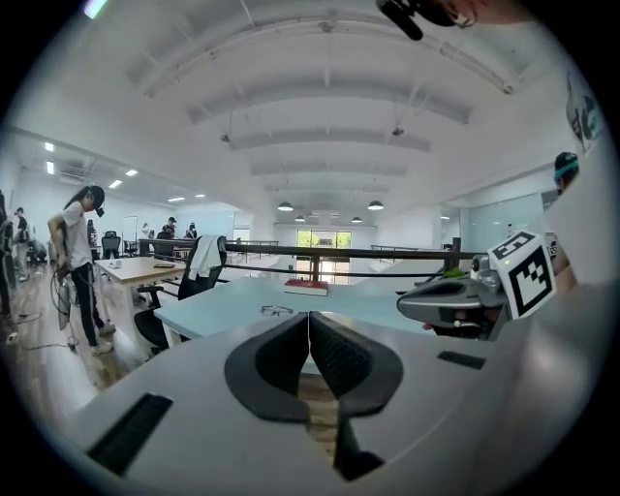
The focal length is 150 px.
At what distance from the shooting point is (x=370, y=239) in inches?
253.02

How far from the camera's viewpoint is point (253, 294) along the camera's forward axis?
807mm

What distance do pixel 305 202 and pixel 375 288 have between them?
231.78 inches

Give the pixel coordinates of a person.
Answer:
(79, 263)

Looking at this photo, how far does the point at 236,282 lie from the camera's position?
102.3 cm

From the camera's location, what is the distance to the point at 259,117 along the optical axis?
256.7 cm

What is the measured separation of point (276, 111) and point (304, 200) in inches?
160.39

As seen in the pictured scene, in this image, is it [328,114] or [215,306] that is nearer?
[215,306]

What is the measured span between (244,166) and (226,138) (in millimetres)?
2371

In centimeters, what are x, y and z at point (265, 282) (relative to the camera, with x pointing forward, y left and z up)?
(110.7, 34.2, -30.0)

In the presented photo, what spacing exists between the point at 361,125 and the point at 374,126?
1.011ft

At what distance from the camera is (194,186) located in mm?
2838

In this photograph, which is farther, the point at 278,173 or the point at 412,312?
the point at 278,173

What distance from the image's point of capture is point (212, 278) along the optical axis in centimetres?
108.4

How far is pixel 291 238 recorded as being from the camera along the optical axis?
6719 mm

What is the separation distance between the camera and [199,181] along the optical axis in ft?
9.63

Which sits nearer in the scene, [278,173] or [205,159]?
[205,159]

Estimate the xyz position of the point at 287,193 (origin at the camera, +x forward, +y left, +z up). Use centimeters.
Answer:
(628.3, 98.5, 229.8)
